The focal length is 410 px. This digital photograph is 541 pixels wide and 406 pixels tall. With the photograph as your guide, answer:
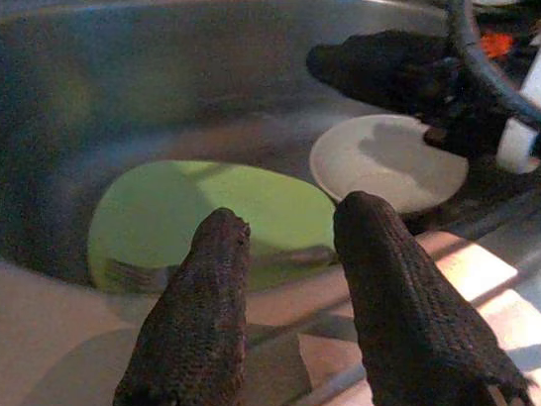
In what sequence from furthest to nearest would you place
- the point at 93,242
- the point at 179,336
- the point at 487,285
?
the point at 93,242 > the point at 487,285 > the point at 179,336

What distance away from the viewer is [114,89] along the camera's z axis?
0.395 m

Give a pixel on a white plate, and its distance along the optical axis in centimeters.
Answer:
(386, 163), 44.0 centimeters

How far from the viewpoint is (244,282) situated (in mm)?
78

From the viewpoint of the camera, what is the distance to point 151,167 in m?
0.418

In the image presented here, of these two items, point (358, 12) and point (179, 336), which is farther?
point (358, 12)

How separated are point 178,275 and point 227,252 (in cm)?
1.2

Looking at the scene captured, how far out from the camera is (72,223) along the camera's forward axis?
1.149 ft

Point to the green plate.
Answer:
(164, 208)

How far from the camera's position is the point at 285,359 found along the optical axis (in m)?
0.102

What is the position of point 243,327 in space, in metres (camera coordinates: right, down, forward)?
(-0.005, 0.021, 0.070)

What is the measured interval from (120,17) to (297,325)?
0.363 meters

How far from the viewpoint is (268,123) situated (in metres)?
0.498

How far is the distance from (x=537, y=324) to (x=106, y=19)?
1.286ft

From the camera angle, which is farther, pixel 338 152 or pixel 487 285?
pixel 338 152

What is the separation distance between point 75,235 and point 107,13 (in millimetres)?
203

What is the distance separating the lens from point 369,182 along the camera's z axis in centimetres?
42.1

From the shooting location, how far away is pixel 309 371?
0.101 meters

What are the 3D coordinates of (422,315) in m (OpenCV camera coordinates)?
(0.024, 0.018, 0.065)
